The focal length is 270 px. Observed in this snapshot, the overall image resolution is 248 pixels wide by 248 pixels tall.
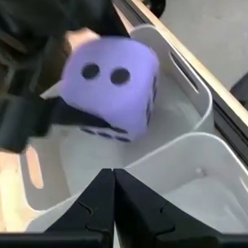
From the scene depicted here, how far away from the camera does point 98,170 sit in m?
0.318

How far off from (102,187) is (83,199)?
0.037ft

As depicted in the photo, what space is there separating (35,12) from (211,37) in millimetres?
1367

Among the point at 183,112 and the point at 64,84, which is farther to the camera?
the point at 183,112

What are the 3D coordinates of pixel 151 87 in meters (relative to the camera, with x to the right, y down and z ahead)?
(0.023, -0.031, 0.231)

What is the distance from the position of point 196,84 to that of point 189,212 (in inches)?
4.64

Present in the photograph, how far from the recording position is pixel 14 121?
151 mm

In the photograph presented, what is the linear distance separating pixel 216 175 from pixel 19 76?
18.7cm

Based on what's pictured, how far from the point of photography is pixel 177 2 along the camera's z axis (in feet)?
5.250

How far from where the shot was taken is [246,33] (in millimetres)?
1315

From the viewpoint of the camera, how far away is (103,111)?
216 millimetres

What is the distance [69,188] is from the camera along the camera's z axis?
1.066 feet

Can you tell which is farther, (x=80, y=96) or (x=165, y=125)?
(x=165, y=125)

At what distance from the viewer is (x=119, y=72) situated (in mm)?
225

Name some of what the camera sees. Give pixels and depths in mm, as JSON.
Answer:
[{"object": "purple die", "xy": [111, 86], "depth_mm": 222}]

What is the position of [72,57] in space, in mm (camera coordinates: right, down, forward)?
(-49, -63, 246)

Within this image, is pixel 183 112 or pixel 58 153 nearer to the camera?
pixel 183 112

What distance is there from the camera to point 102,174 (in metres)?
0.097
